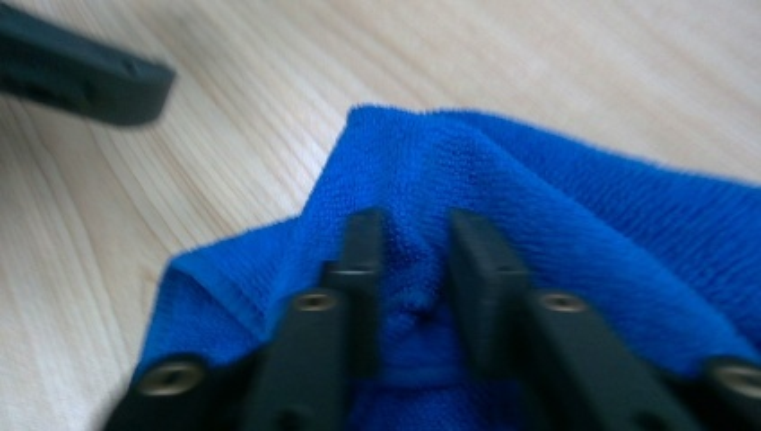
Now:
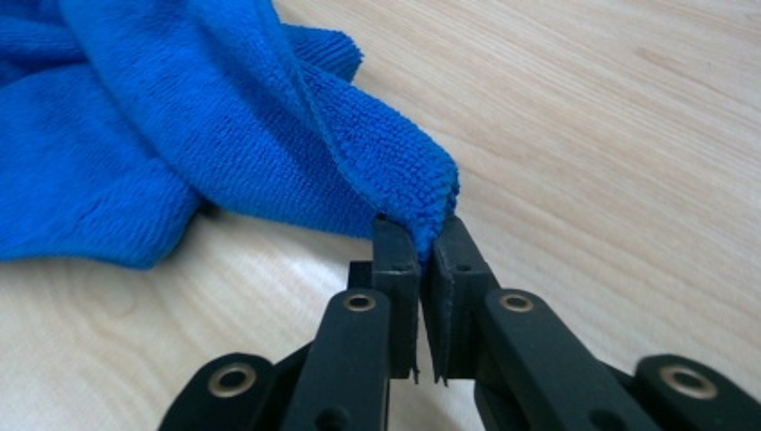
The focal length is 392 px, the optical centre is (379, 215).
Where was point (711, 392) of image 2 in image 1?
on the gripper
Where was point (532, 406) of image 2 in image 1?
on the gripper
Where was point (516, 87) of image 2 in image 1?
out of view
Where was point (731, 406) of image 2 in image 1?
on the gripper
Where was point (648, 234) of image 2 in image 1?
out of view
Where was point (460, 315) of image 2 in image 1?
on the gripper
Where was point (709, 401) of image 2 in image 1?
on the gripper
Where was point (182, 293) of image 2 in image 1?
out of view
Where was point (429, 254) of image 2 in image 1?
on the gripper
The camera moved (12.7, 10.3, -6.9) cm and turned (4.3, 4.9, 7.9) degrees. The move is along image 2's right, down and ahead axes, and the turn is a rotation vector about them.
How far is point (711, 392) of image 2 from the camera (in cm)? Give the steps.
Same point in image 1: it moves with the camera, so can't triangulate
Estimated depth ~ 5.2 cm
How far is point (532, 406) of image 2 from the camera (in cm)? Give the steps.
Same point in image 1: it moves with the camera, so can't triangulate
Estimated depth ~ 5.1 cm
